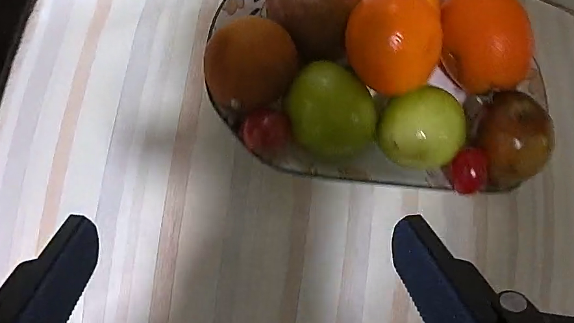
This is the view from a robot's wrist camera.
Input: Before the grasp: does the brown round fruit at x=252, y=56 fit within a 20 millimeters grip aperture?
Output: no
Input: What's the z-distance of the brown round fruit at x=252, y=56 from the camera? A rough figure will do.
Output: I'd estimate 217 millimeters.
